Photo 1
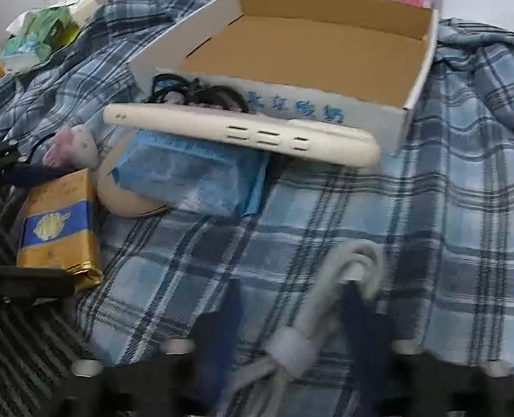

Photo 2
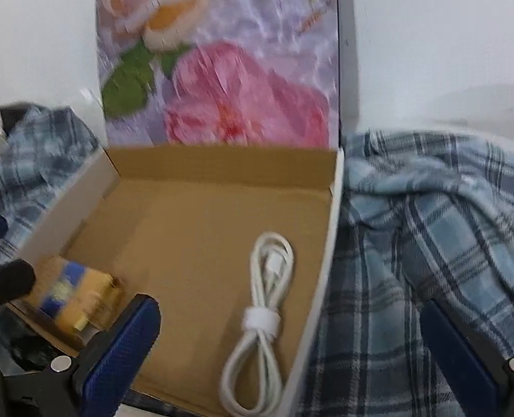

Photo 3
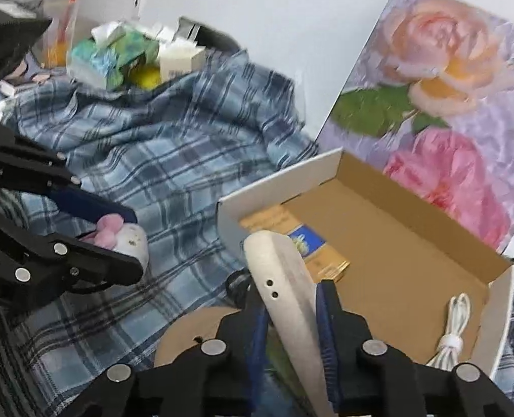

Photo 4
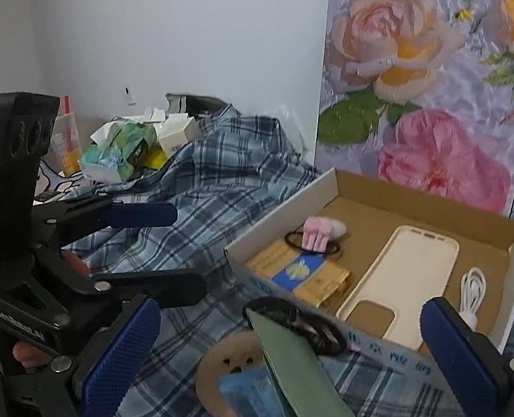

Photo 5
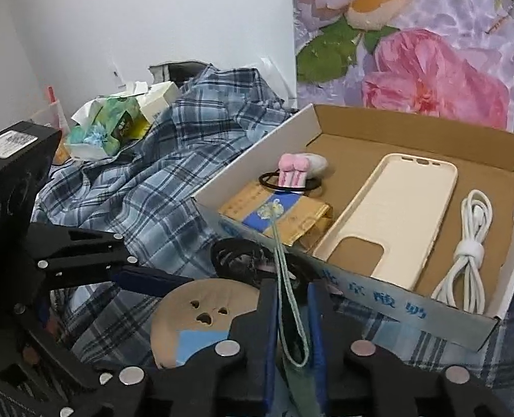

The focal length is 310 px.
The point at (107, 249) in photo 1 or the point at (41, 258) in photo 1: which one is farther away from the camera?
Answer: point at (107, 249) in photo 1
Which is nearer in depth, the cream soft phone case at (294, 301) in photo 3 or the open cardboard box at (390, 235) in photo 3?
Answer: cream soft phone case
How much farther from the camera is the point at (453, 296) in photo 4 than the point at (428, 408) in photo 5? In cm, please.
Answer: 16.8
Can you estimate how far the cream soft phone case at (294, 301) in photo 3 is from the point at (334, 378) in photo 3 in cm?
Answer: 4.0
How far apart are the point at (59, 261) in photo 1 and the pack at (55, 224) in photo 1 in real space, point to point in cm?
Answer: 2.9
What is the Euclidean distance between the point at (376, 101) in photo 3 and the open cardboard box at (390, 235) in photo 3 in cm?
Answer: 18.9
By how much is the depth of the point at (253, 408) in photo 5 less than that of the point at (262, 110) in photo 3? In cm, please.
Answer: 32.0
